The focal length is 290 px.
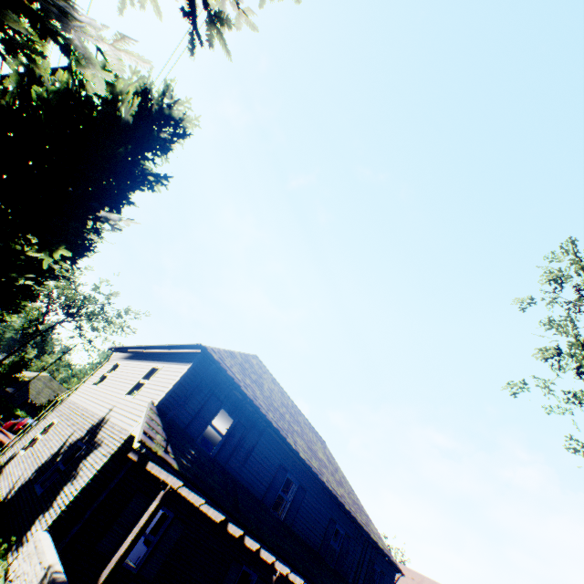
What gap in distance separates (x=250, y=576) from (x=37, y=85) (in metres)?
16.8

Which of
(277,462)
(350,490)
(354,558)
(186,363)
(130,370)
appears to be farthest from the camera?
(350,490)

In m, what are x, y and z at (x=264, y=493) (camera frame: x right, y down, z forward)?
(-1.17, 8.48, 12.30)

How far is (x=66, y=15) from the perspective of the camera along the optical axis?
4.86 feet

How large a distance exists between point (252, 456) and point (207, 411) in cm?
306

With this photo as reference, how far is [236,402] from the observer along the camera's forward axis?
39.1ft

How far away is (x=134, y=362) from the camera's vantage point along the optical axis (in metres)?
14.5

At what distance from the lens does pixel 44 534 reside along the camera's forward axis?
7246 millimetres

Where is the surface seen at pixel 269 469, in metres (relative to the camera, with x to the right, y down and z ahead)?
(-0.97, 7.71, 12.68)

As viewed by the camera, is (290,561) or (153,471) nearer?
(153,471)

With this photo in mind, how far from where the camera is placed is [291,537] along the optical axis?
1262 cm

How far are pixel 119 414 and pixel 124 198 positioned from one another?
8349mm

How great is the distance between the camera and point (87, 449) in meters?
9.69

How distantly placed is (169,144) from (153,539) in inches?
456

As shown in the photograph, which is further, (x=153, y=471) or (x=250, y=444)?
(x=250, y=444)

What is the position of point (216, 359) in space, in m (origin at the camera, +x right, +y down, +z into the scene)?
(-2.90, 2.59, 11.27)

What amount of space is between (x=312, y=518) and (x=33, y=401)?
56.8 meters

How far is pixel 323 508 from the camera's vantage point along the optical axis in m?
14.8

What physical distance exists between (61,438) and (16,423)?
18.7 metres

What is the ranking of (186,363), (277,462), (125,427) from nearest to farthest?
(125,427) < (186,363) < (277,462)

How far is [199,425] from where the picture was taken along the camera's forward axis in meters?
10.6

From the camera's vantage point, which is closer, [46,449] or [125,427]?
[125,427]

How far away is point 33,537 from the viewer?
23.9ft
